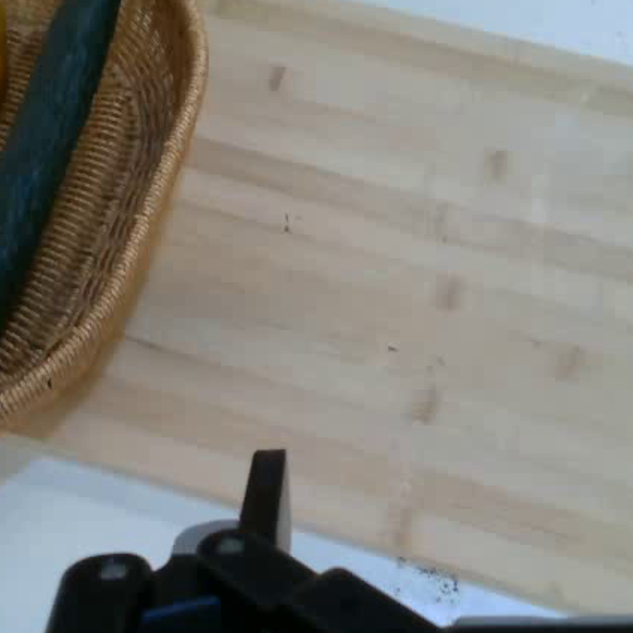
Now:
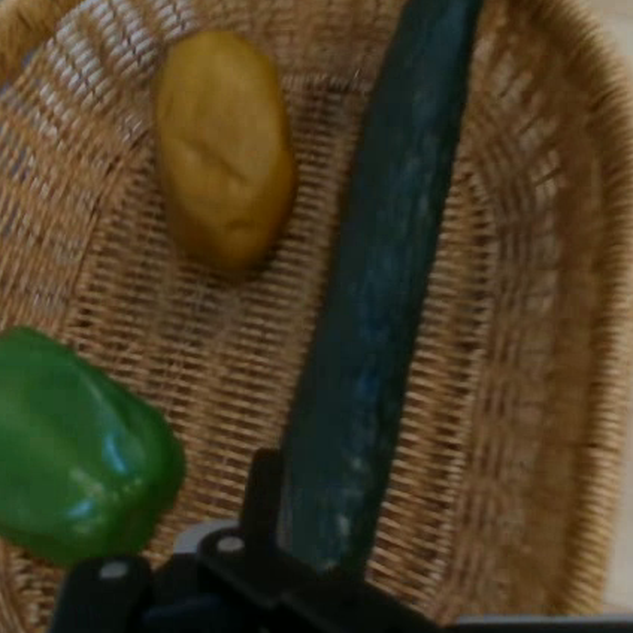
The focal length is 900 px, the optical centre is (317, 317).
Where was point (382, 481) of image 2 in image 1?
[25, 249]
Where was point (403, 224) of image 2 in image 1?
[59, 96]
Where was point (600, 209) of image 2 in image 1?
[181, 105]
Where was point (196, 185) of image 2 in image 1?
out of view
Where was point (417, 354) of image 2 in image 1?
[74, 199]
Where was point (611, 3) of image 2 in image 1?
[242, 14]
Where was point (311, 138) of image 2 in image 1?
[28, 63]
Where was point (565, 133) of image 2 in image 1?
[179, 70]
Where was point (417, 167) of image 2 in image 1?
[71, 64]
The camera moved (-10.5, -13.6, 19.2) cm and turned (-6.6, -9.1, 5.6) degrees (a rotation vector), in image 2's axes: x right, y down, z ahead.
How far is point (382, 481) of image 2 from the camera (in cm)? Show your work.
Same point in image 1: (25, 249)
Lens distortion: small
Without the rotation = (25, 249) rotated by (6.6, 9.1, -5.6) degrees = (164, 169)
Parallax in y = 169 − 481 = -312 px
Pixels from centre = 169 − 317 = -148 px
Depth = (focal length × move down − pixels from centre × move ahead) ÷ parallax = (900 × (-13.6) − (-148) × 19.2) ÷ (-312) = (-12240 − (-2841.6)) ÷ (-312) = -9398.4 ÷ (-312) = 30.1 cm
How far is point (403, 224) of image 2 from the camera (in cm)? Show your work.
Same point in image 1: (59, 96)
Lens distortion: small
Without the rotation = (59, 96) rotated by (6.6, 9.1, -5.6) degrees = (177, 12)
Parallax in x = 177 − 403 = -226 px
Pixels from centre = 177 − 317 = -140 px
Depth = (focal length × move right − pixels from centre × move ahead) ÷ parallax = (900 × (-10.5) − (-140) × 19.2) ÷ (-226) = (-9450 − (-2688)) ÷ (-226) = -6762 ÷ (-226) = 29.9 cm
